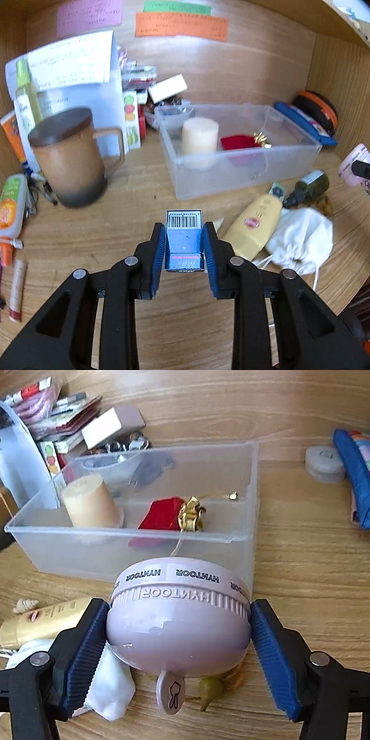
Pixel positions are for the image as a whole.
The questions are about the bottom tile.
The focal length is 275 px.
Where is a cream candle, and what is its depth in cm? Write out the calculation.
Pixel: (90, 504)
Edge pixels: (69, 517), (112, 497)
Size in pixels = sqrt((112 - 69)^2 + (517 - 497)^2) = 47 px
Actual size ≈ 5.5 cm
Depth = focal length * actual size / size in pixels = 275 * 5.5 / 47 = 32.2 cm
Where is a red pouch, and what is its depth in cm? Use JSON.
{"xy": [159, 519], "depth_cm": 31.0}
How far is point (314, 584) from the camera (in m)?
0.23
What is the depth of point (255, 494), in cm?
21.2
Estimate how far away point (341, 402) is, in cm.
30.7
